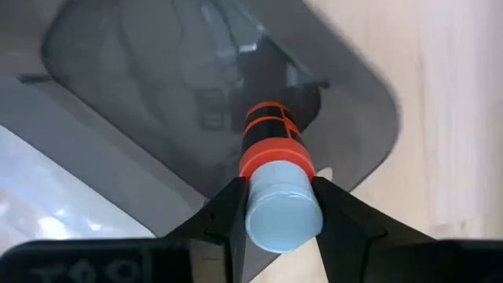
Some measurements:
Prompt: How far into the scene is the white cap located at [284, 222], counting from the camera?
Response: Estimated at 3.2 in.

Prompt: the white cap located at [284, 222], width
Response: I'd estimate 0.9 in.

